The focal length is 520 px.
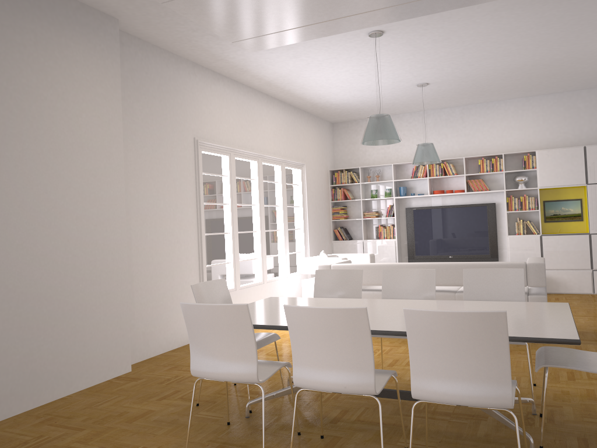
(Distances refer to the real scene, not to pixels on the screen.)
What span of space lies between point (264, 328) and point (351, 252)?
7168 millimetres

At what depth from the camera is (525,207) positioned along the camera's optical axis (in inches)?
359

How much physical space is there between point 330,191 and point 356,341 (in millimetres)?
8049

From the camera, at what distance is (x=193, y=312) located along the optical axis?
3.07 metres

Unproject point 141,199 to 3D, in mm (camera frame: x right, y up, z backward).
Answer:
(-1701, 151, -5597)

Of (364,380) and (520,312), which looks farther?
(520,312)

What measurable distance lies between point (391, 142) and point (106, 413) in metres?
4.02

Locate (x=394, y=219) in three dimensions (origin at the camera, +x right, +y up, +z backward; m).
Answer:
(1.87, -0.13, -10.04)

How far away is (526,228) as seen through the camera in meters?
9.29

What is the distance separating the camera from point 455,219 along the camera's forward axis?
32.0 ft

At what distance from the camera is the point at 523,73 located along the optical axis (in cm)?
782

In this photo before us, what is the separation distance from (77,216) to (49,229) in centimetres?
31

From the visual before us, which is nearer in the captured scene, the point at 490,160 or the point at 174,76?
the point at 174,76

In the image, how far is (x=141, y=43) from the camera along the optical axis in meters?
5.73

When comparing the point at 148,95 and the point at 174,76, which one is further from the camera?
the point at 174,76

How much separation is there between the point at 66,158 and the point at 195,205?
2.12m

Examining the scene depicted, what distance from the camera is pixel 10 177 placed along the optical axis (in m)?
4.03

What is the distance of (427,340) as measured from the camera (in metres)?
2.52

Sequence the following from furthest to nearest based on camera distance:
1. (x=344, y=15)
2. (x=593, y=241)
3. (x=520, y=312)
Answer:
(x=593, y=241), (x=344, y=15), (x=520, y=312)

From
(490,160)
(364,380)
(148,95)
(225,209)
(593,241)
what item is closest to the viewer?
(364,380)

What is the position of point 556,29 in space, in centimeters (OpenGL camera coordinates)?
(300, 214, -601)

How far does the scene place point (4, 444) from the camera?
11.2 ft

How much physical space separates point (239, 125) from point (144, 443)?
5039 millimetres
